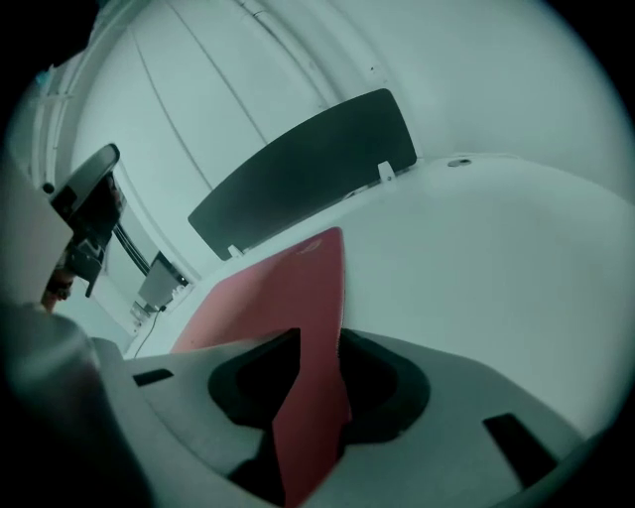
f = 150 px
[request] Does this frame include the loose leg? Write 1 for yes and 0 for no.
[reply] 0
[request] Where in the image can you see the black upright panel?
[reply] (309, 170)
